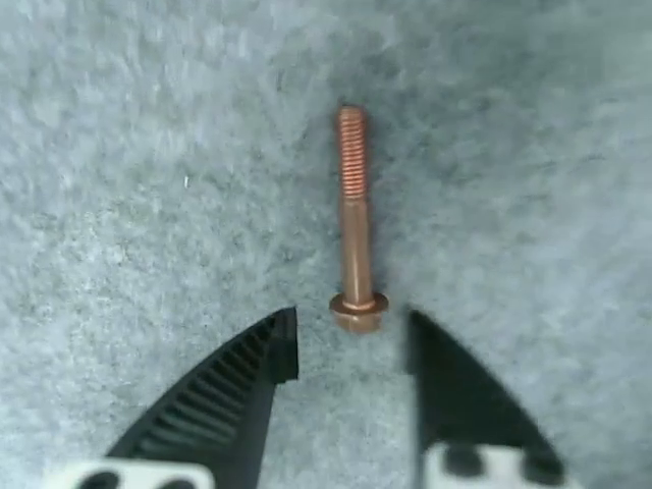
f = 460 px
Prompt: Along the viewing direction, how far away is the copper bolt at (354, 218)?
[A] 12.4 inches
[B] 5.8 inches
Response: B

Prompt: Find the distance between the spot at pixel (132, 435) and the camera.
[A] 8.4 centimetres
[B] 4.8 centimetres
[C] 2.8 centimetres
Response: A

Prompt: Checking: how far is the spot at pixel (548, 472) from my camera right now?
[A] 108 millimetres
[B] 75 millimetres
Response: B

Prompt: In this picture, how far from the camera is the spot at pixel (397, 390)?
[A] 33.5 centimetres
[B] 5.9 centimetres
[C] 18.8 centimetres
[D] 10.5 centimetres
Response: C

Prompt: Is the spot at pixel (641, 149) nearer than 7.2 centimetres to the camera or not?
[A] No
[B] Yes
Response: A

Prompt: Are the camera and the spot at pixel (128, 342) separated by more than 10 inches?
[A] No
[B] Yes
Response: A

